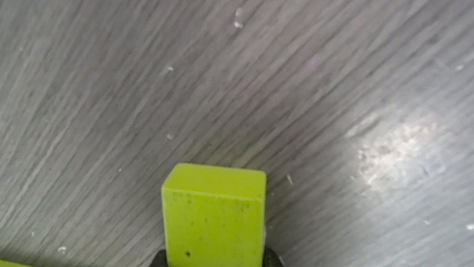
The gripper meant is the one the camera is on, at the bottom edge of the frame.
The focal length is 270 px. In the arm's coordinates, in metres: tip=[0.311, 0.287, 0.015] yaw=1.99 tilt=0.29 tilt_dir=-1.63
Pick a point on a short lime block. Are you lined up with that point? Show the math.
Short lime block: at (214, 212)
Where the gripper would land: (225, 261)
Gap right in the image ≈ 0.000 m
Gap up in the image ≈ 0.031 m
Image right, in the arm's axes = (cos(yaw), sin(yaw)) = (cos(1.99), sin(1.99)) = (-0.407, 0.913)
Image up, in the arm's axes = (-sin(yaw), cos(yaw)) = (-0.913, -0.407)
Move = gap right × image right + gap up × image up = 0.000 × (-0.407, 0.913) + 0.031 × (-0.913, -0.407) = (-0.028, -0.013) m
Target = tip + move = (0.311, 0.287) + (-0.028, -0.013) = (0.283, 0.274) m
Distance to move = √((-0.028)² + (-0.013)²) = 0.031 m
Lined up (within 0.02 m)? 0.031 ≥ 0.02, so no
